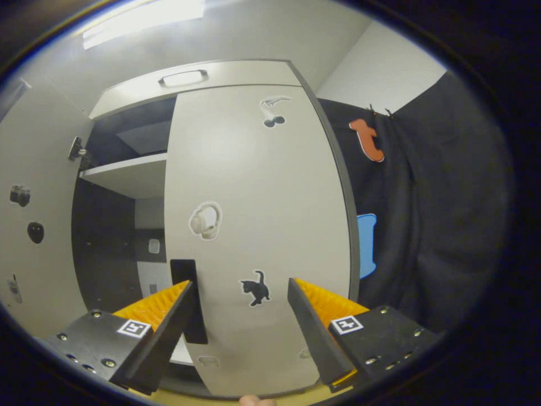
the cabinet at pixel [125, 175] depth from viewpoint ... 29.0 centimetres
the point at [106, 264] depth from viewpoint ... 28.1 centimetres
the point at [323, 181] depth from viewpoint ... 24.6 centimetres
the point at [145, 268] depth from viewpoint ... 42.5 centimetres
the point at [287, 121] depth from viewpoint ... 26.4 centimetres
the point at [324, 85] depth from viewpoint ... 174.3 centimetres
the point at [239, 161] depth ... 23.2 centimetres
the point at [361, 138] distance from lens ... 75.1 centimetres
